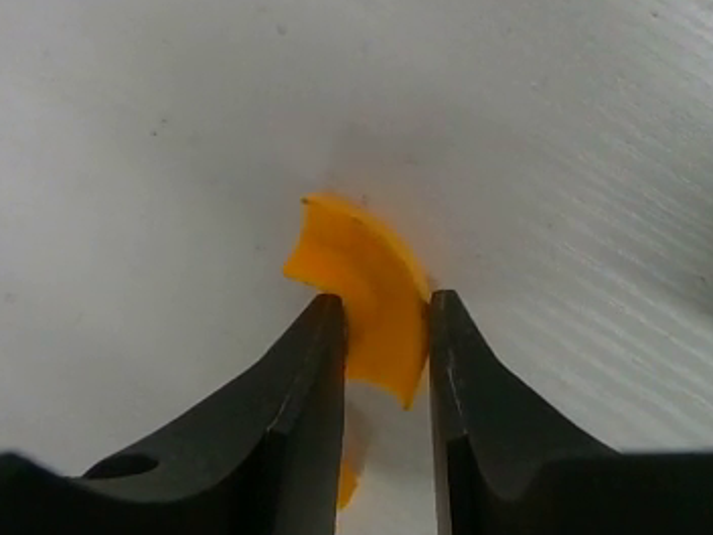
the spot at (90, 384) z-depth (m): 0.181
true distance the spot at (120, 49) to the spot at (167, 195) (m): 0.031
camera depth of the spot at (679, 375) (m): 0.147
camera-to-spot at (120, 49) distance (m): 0.165
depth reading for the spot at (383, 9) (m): 0.149
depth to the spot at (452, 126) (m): 0.150
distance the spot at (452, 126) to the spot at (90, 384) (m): 0.097
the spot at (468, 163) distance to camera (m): 0.150
